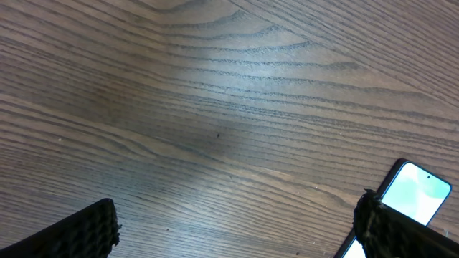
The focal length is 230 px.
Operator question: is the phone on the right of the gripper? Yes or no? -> yes
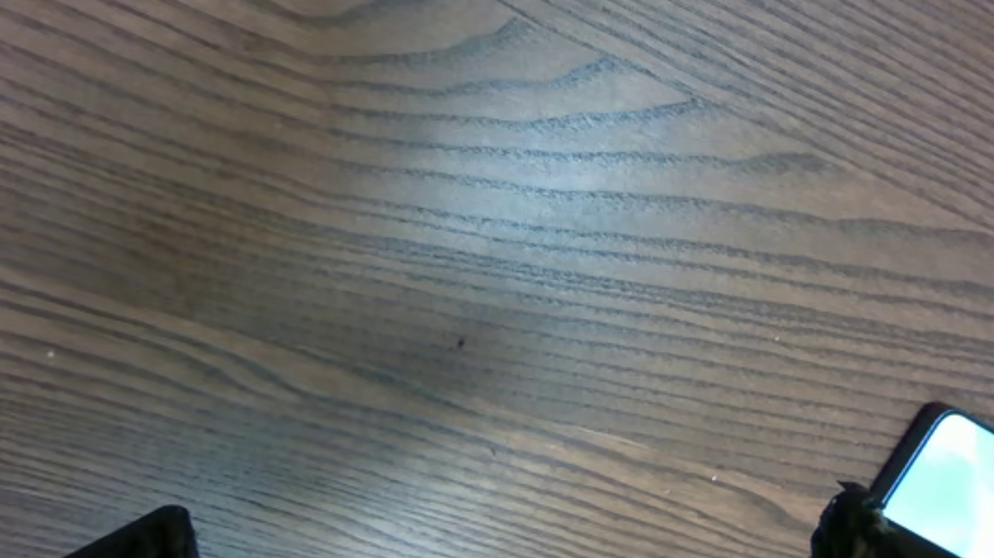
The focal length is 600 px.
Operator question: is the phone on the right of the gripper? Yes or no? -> yes
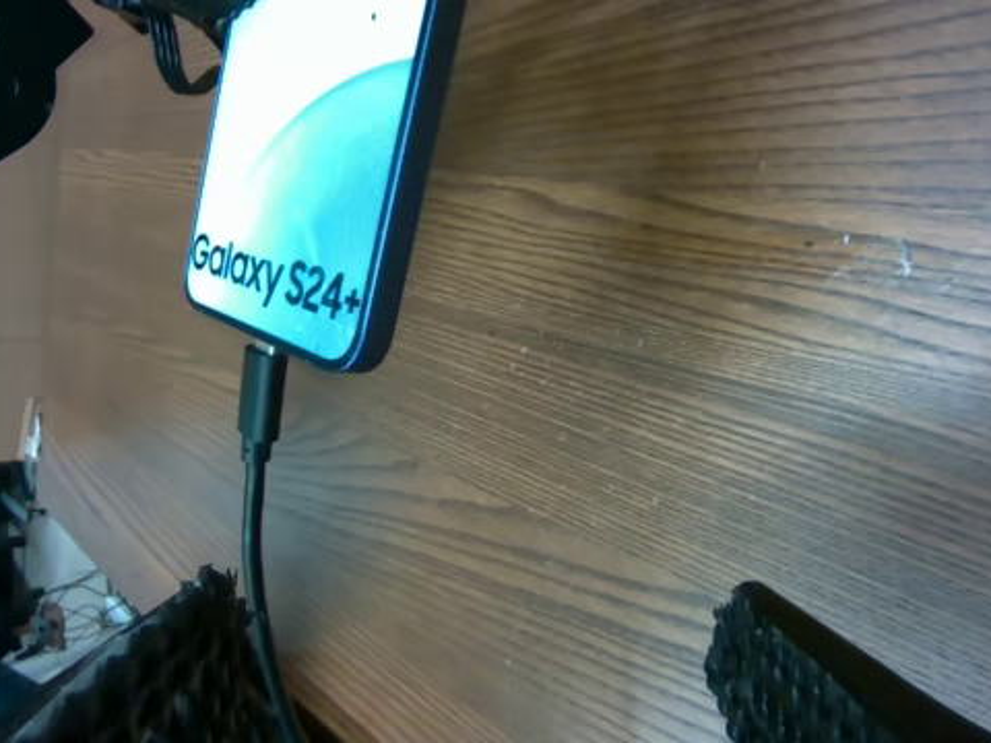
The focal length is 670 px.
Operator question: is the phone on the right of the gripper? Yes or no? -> no
